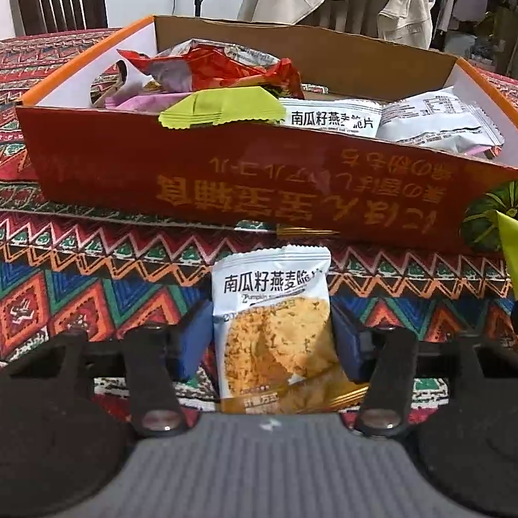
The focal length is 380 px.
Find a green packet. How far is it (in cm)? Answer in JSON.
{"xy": [229, 104], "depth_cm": 16.9}
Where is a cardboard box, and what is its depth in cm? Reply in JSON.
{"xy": [369, 190], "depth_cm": 18.8}
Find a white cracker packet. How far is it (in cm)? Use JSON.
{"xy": [433, 119], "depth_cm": 21.6}
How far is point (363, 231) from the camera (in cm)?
20.9
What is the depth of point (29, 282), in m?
0.169
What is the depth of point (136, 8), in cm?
123.5
